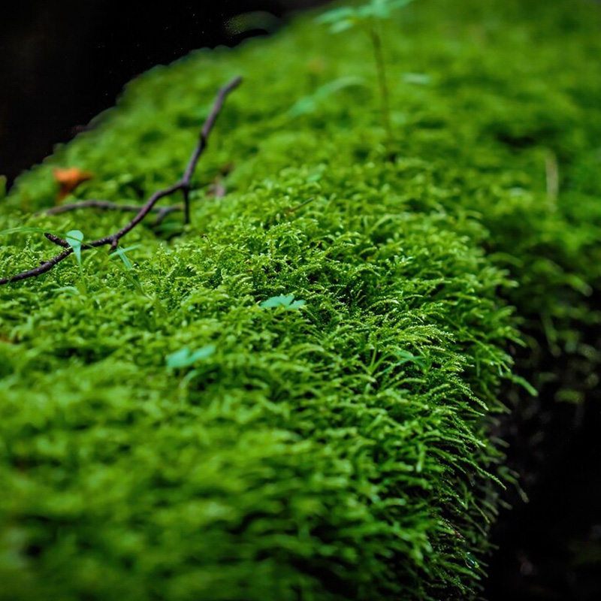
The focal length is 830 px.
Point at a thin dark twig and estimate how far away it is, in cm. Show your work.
Location: (110, 207)
Endpoints: (43, 212), (182, 209)
Size in the image = √((182 - 43)² + (212 - 209)²) = 139 px
Actual size ≈ 4.9 cm
Depth = focal length × actual size / size in the image = 830 × 4.9 / 139 = 29.3 cm
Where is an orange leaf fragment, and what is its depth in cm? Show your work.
Location: (70, 180)
Endpoints: (56, 197), (83, 170)
Size in the image = √((83 - 56)² + (197 - 170)²) = 38 px
Actual size ≈ 1.5 cm
Depth = focal length × actual size / size in the image = 830 × 1.5 / 38 = 32.8 cm
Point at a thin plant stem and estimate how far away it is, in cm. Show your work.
Location: (382, 80)
Endpoints: (373, 25), (390, 143)
Size in the image = √((390 - 373)² + (143 - 25)²) = 119 px
Actual size ≈ 4.6 cm
Depth = focal length × actual size / size in the image = 830 × 4.6 / 119 = 32.1 cm
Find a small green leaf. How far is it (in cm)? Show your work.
Location: (188, 357)
Endpoints: (167, 363), (214, 348)
Size in the image = √((214 - 167)² + (363 - 348)²) = 49 px
Actual size ≈ 1.2 cm
Depth = focal length × actual size / size in the image = 830 × 1.2 / 49 = 20.3 cm
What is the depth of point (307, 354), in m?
0.224
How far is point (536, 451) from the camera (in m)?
0.285
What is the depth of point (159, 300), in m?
0.227
